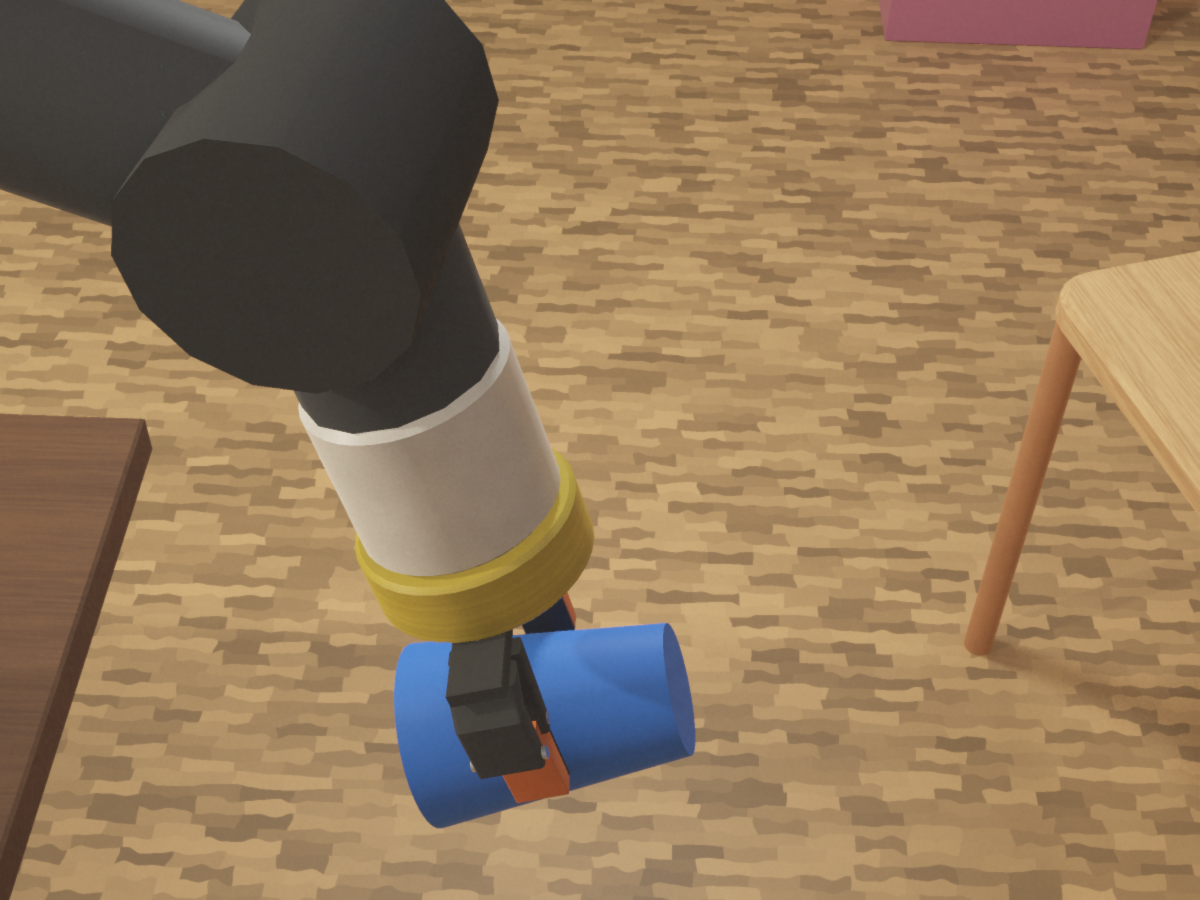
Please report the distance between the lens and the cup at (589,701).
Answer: 57.6 cm
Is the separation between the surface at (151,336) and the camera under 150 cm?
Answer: no
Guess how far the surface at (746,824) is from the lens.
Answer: 149.1 cm
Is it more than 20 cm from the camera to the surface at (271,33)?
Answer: yes
